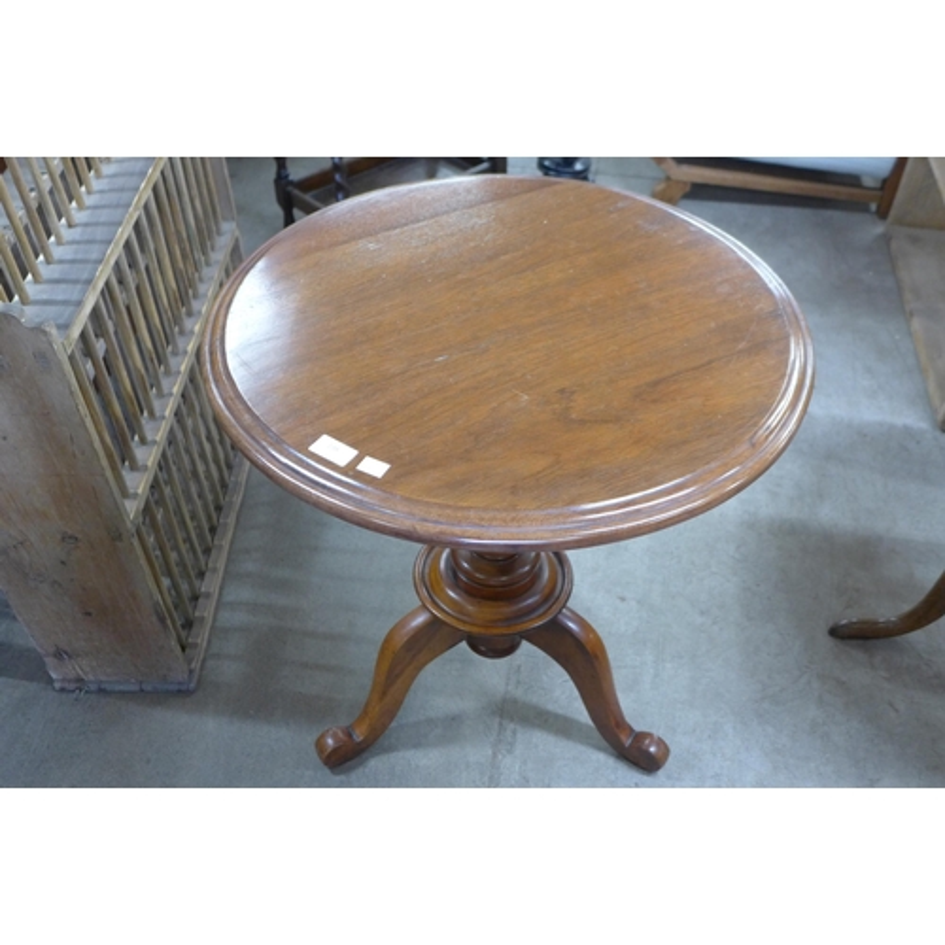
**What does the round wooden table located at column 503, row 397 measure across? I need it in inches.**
Roughly 23.2 inches.

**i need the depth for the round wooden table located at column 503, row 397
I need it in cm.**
Roughly 137.2 centimeters from the viewpoint.

